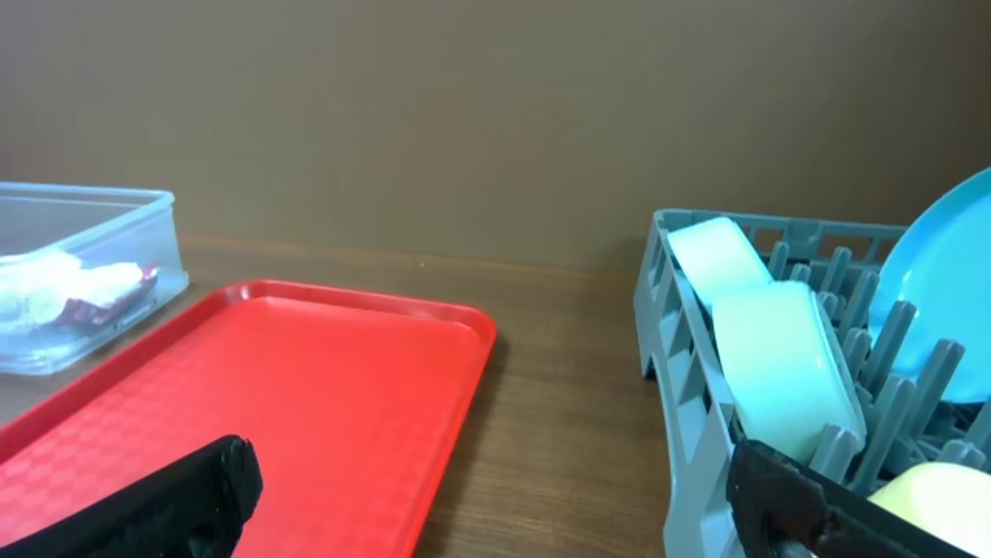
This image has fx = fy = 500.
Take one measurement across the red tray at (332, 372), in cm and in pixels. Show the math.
True size ≈ 30.5 cm
Edge pixels: (35, 408), (459, 428)
Apparent size = √((459 - 35)² + (428 - 408)²) = 424 px
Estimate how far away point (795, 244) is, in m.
0.502
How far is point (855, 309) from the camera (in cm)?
41.4
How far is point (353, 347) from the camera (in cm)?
45.4
